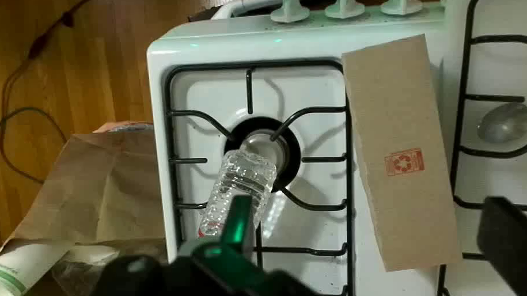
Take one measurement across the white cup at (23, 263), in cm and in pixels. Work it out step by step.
True size ~ 9.0 cm
Opposite edges: (8, 249), (39, 279)
Size in the image = sqrt((39 - 8)**2 + (279 - 249)**2) = 43 px
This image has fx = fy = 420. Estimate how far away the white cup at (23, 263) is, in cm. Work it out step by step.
Depth = focal length * true size / size in the image = 420 * 9.0 / 43 = 87.9 cm
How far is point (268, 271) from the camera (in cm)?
55.3
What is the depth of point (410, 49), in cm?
37.2
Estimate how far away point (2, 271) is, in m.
0.87
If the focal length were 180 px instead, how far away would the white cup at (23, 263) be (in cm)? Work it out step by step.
Depth = focal length * true size / size in the image = 180 * 9.0 / 43 = 37.7 cm
